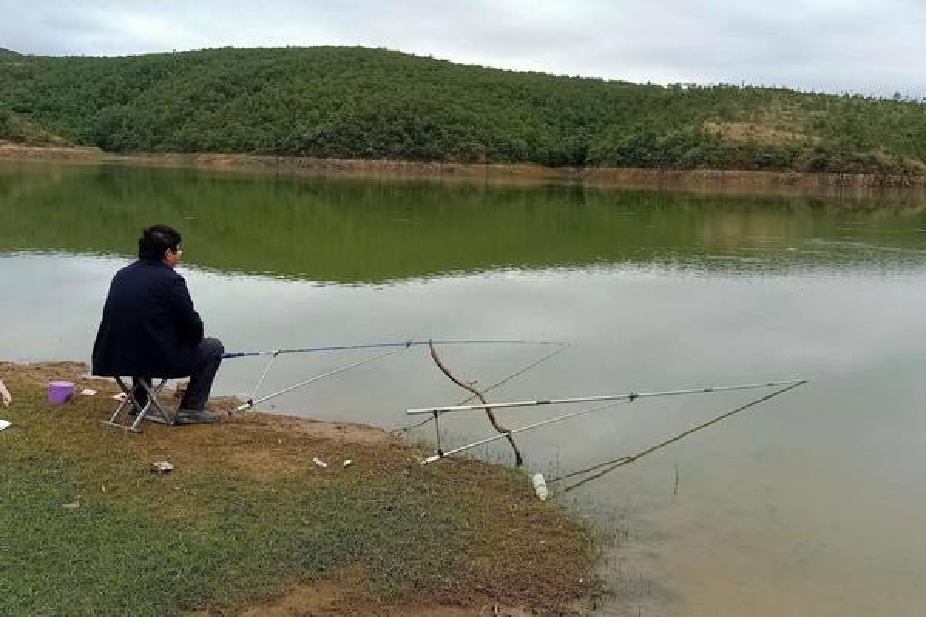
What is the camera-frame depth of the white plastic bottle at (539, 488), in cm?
578.5
